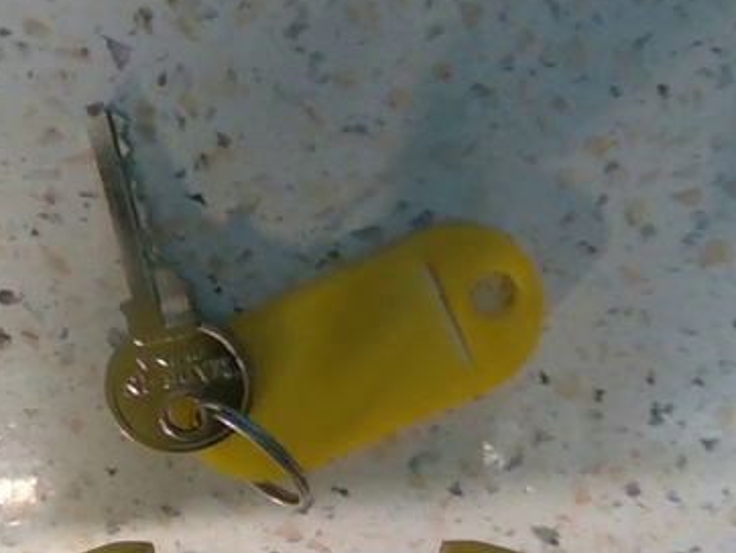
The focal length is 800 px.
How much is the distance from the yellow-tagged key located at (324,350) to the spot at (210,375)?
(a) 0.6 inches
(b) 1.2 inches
a
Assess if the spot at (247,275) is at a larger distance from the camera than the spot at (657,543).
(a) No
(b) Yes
a
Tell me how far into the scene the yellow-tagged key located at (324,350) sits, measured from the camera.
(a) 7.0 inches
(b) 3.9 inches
b
